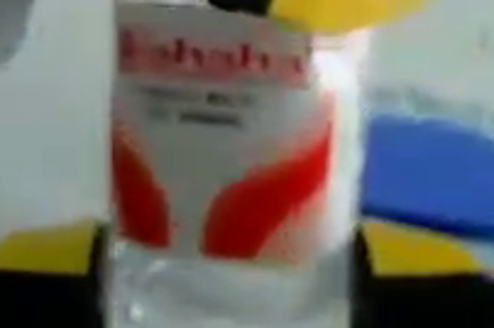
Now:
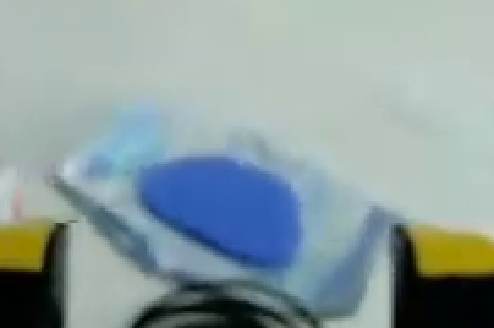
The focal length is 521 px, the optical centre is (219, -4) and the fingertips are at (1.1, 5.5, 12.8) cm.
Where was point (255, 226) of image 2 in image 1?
[490, 187]
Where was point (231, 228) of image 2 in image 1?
[467, 199]
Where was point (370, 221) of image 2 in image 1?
out of view
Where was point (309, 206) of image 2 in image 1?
out of view
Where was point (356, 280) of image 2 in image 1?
out of view
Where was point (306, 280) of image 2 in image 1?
out of view
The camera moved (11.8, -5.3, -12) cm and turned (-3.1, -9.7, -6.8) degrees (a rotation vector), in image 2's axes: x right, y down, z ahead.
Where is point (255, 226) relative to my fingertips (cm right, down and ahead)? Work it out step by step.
Same point in image 1: (490, 187)
Lens distortion: too large to triangulate
Depth by eye: about 29.8 cm
Right of the camera: about 2.2 cm
Down from the camera: about 14.1 cm
From the fingertips = (right, down, depth) - fingertips = (2.2, 14.1, 29.8) - (1.1, 5.5, 12.8) = (1.1, 8.6, 17.0) cm
Between the fingers? no
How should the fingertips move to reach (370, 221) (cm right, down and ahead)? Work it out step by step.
Same point in image 1: out of view, so can't triangulate
Depth by eye: about 30.2 cm
Right of the camera: about 9.7 cm
Down from the camera: about 14.4 cm
From the fingertips = (right, down, depth) - fingertips = (9.7, 14.4, 30.2) - (1.1, 5.5, 12.8) = (8.6, 8.9, 17.4) cm
Between the fingers? no
